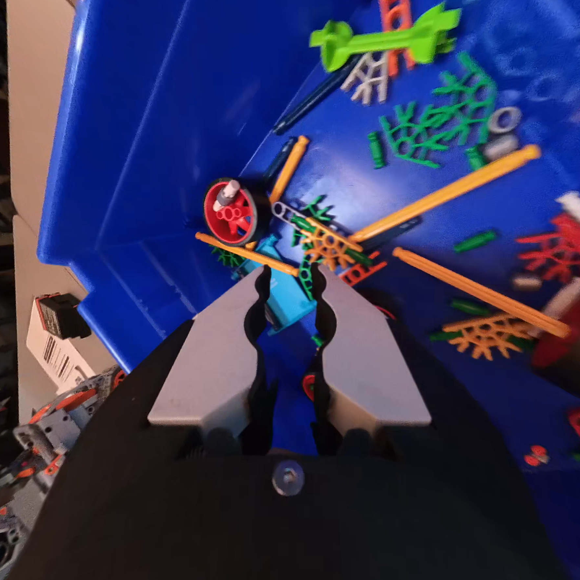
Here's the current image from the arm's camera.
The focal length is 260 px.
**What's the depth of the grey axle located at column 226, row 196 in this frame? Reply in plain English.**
Along the camera's viewing axis, the grey axle located at column 226, row 196 is 16.0 centimetres out.

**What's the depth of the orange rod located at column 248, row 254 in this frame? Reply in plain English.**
Along the camera's viewing axis, the orange rod located at column 248, row 254 is 18.9 centimetres out.

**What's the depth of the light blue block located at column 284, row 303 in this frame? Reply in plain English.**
Along the camera's viewing axis, the light blue block located at column 284, row 303 is 19.7 centimetres out.

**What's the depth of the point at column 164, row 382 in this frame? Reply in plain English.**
Along the camera's viewing axis, the point at column 164, row 382 is 7.1 centimetres out.

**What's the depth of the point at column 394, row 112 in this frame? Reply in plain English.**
Along the camera's viewing axis, the point at column 394, row 112 is 13.2 centimetres out.

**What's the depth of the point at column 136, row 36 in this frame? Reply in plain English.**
Along the camera's viewing axis, the point at column 136, row 36 is 8.6 centimetres out.

